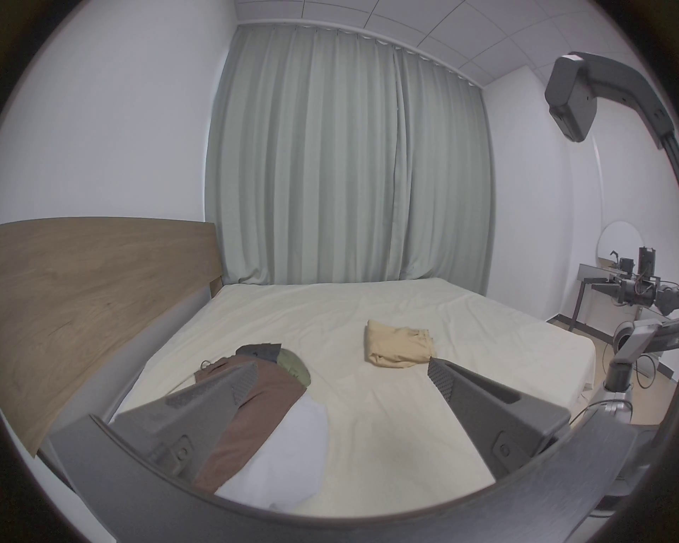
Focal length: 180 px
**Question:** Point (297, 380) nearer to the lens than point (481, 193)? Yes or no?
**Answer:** yes

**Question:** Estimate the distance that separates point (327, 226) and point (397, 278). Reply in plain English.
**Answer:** Measured point to point, point (327, 226) and point (397, 278) are 0.78 m apart.

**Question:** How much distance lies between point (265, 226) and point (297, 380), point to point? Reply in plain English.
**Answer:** Straight-line distance, point (265, 226) to point (297, 380): 1.15 m.

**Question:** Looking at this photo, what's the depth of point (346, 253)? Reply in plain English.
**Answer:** Along the camera's viewing axis, point (346, 253) is 1.50 m out.

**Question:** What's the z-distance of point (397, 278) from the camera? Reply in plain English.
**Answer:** Along the camera's viewing axis, point (397, 278) is 1.63 m out.

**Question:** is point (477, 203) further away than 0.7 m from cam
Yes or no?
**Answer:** yes

